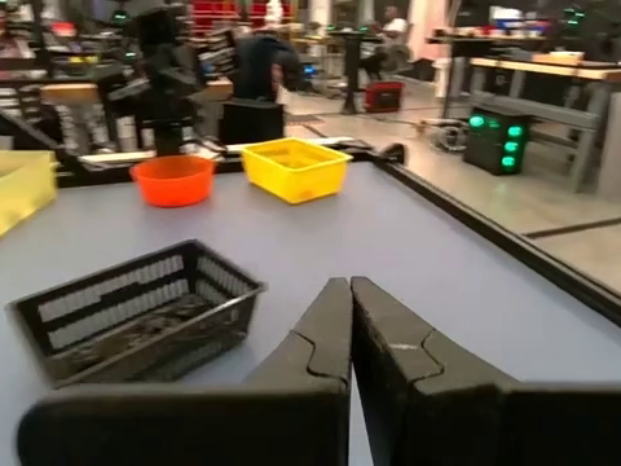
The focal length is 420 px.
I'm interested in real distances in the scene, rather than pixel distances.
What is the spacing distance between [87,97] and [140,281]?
1.808 meters

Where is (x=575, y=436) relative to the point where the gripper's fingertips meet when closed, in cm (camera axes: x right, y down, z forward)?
(1.3, -0.1, -7.4)

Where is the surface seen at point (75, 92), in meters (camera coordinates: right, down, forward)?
(-1.023, -0.612, 1.815)

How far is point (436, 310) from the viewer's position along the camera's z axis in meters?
0.392

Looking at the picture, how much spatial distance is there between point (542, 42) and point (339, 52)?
217.7 centimetres

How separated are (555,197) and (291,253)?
3191 millimetres

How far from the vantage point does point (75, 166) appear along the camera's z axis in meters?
0.679

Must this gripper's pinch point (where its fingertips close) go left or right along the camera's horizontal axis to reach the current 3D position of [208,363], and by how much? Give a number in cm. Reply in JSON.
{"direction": "left", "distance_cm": 8.8}

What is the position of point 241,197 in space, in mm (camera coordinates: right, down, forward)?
(-105, -54, 641)

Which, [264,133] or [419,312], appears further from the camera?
[264,133]

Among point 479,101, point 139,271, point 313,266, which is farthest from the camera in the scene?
point 479,101

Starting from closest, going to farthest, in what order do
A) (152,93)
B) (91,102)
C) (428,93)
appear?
(152,93), (91,102), (428,93)

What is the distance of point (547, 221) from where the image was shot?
8.901 feet

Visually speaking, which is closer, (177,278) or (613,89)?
(177,278)

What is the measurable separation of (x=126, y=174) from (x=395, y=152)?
0.474 meters

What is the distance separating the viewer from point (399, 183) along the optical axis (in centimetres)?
70.4

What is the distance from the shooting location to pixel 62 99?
71.66 inches

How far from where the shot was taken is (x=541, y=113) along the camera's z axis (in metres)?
3.263

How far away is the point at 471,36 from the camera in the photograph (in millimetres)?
3783

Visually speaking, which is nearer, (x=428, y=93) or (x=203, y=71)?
(x=203, y=71)

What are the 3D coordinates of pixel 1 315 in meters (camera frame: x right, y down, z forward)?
(-0.277, 0.074, 0.372)

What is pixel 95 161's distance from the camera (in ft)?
2.369

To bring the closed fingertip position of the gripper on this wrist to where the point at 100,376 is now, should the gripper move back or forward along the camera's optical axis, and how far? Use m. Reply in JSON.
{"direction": "forward", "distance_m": 0.139}

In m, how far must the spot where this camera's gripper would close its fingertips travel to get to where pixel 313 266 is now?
0.348

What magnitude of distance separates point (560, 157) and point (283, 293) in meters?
4.305

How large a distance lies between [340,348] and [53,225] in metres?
0.583

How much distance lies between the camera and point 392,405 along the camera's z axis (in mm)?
69
